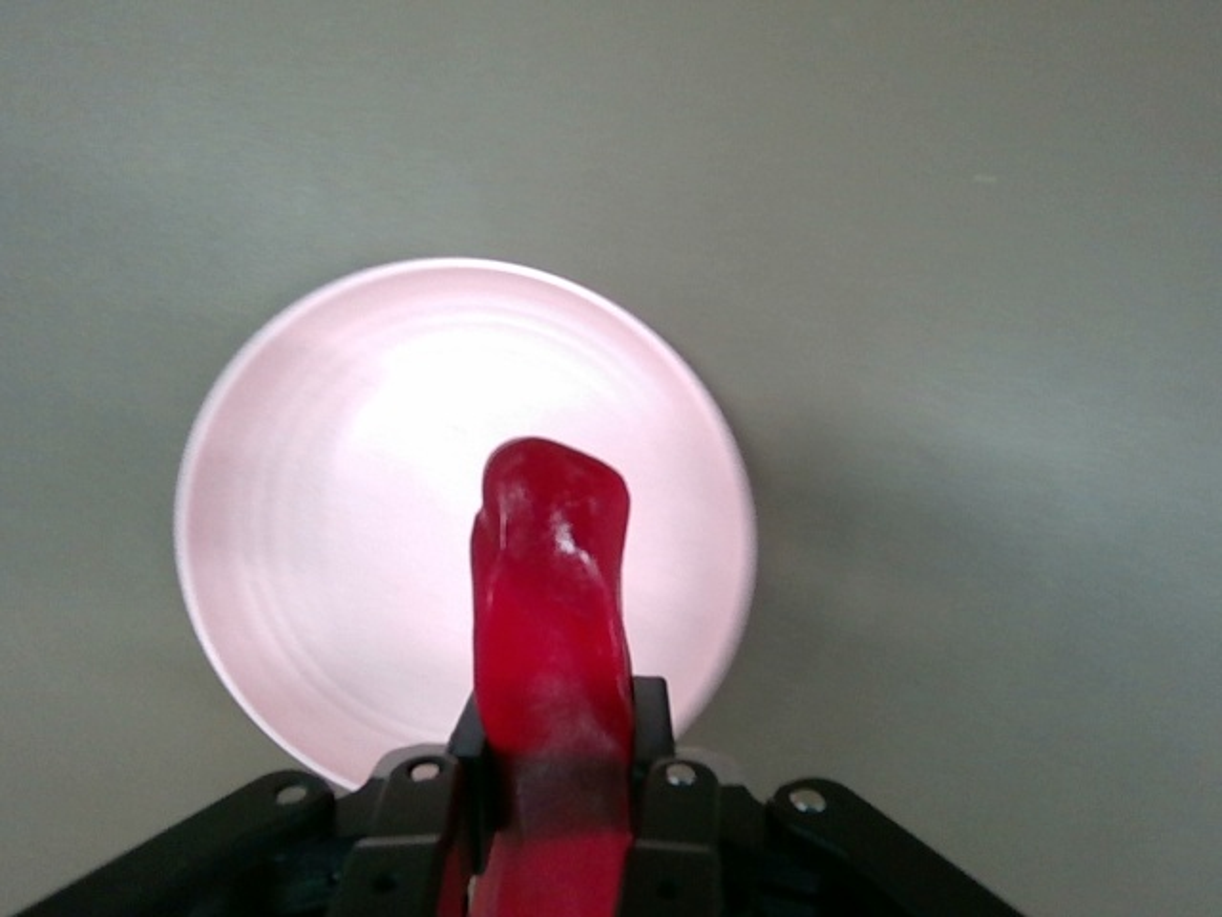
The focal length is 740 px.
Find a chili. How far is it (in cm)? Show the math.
Position in the image: (552, 575)
Edges: (474, 677), (631, 677)
Span in pixels = 631 − 474 = 157 px
True span ≈ 2.7 cm
Distance from the camera = focal length × true span ÷ span in pixels = 740 × 2.7 ÷ 157 = 12.7 cm
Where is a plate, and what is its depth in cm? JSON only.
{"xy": [327, 516], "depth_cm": 27.2}
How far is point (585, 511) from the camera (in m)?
0.13
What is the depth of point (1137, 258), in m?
0.27
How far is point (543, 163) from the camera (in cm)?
26.4
